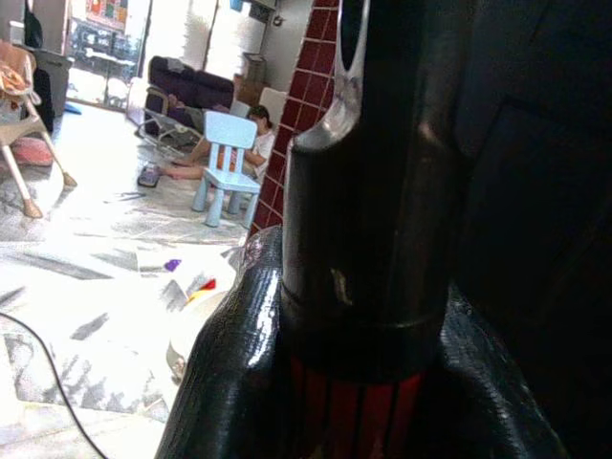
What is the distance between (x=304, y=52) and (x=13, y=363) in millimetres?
1074

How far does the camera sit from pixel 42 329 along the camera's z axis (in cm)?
114.4

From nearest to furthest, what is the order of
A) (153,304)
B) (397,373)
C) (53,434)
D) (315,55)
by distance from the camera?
(397,373) < (315,55) < (53,434) < (153,304)

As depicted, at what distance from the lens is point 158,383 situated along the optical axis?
1090mm

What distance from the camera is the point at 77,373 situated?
3.414ft

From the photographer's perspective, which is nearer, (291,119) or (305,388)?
(305,388)

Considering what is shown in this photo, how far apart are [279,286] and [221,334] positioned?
13 millimetres

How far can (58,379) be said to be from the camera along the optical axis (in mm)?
1008

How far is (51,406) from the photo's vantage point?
3.060 ft

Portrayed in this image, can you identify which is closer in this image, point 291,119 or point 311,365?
point 311,365

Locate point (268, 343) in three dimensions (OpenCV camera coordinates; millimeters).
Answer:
(-6, 18, 59)

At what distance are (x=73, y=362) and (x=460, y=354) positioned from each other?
4.173ft

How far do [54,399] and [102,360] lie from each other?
0.163 metres

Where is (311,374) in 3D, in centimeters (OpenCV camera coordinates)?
(0.0, 2.3, 5.9)

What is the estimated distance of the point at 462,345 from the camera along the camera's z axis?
0.058 m

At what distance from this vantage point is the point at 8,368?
3.259 feet

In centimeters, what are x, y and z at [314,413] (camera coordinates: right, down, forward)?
(0.1, 3.0, 6.1)

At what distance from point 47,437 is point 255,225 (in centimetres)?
69.2

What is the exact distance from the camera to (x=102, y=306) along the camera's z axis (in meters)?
1.315

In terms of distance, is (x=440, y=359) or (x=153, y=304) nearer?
(x=440, y=359)

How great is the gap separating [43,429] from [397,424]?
44.07 inches

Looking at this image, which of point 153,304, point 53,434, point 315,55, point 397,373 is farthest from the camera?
point 153,304

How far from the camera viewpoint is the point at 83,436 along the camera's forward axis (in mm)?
892
